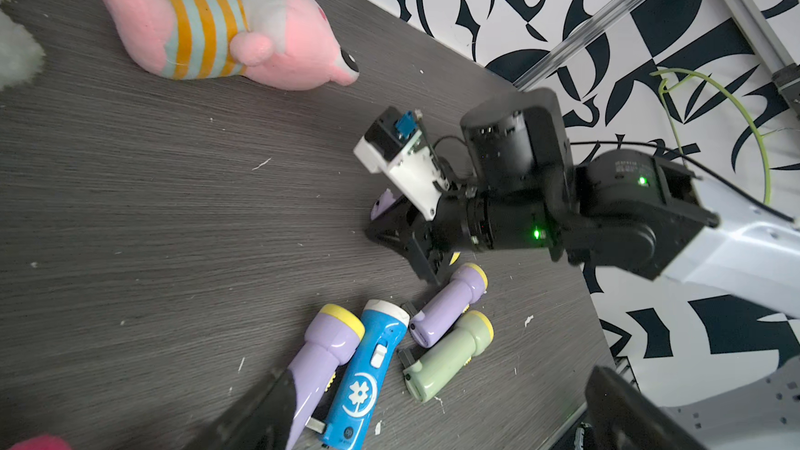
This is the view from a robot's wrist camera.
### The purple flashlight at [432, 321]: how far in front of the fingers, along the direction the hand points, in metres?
0.197

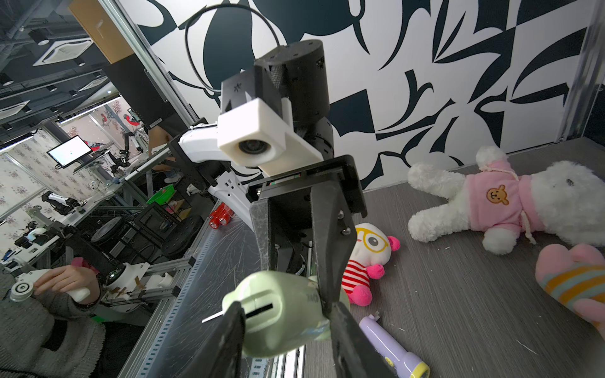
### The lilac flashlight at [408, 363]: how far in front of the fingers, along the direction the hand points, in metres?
0.131

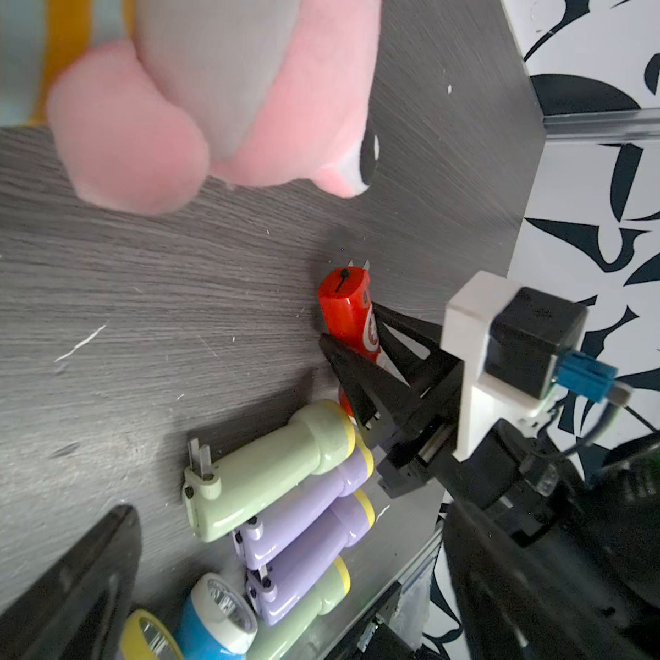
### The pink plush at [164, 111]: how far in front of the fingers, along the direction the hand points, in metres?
0.036

